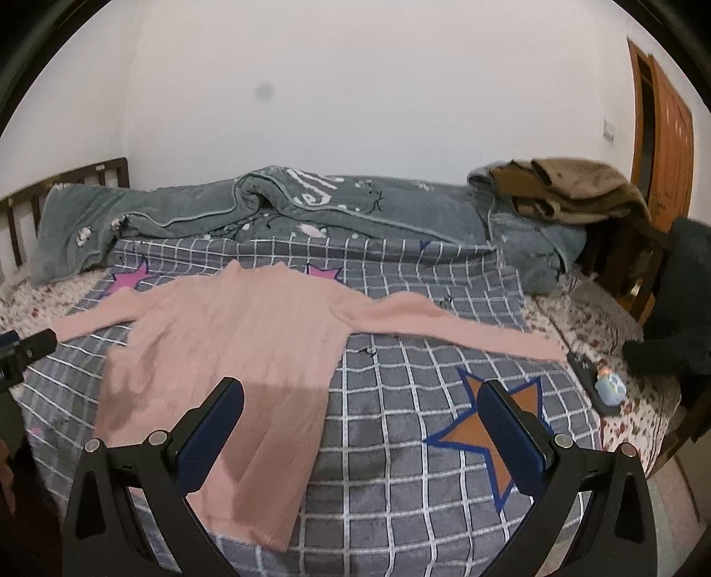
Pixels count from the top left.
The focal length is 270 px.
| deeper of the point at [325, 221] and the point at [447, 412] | point at [325, 221] |
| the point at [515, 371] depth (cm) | 33.9 |
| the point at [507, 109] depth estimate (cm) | 75.6 |
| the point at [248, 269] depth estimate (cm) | 56.8 |
